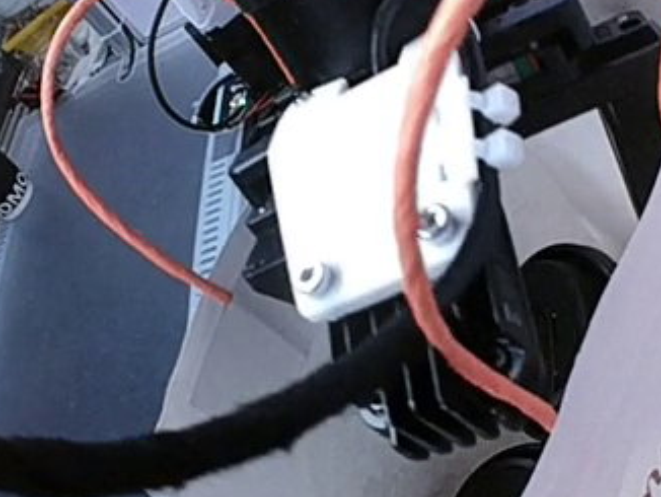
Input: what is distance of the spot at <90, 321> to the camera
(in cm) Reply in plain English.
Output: Relative to the camera, the spot at <90, 321> sits at a depth of 67.0 centimeters.
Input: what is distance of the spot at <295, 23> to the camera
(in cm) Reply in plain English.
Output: Relative to the camera, the spot at <295, 23> sits at a depth of 16.3 centimeters.
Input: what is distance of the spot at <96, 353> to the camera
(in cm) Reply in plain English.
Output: Relative to the camera, the spot at <96, 353> sits at a depth of 64.0 centimeters.
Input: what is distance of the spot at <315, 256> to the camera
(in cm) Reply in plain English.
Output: Relative to the camera, the spot at <315, 256> sits at a depth of 13.3 centimeters.
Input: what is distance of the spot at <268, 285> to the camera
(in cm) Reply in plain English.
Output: Relative to the camera, the spot at <268, 285> sits at a depth of 19.9 centimeters.
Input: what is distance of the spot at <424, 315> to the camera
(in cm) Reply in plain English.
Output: Relative to the camera, the spot at <424, 315> sits at a depth of 10.7 centimeters.
